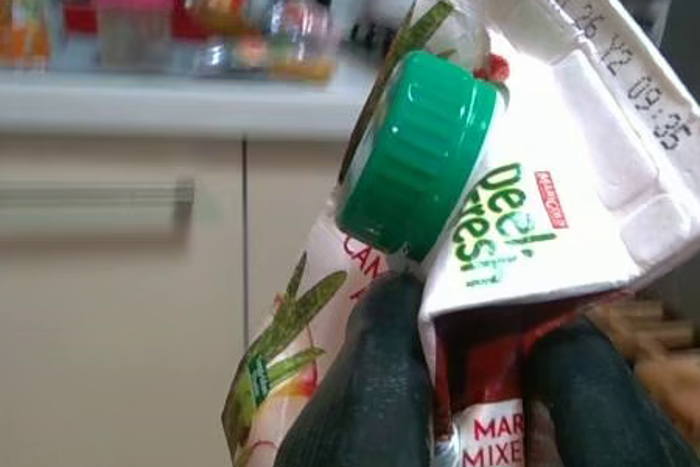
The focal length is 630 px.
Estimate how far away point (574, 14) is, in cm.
8.2
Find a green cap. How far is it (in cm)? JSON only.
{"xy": [416, 156], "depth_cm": 7.9}
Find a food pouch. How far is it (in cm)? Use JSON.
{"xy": [602, 178], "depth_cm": 7.6}
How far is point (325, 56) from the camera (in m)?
0.594
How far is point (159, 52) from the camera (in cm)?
55.0
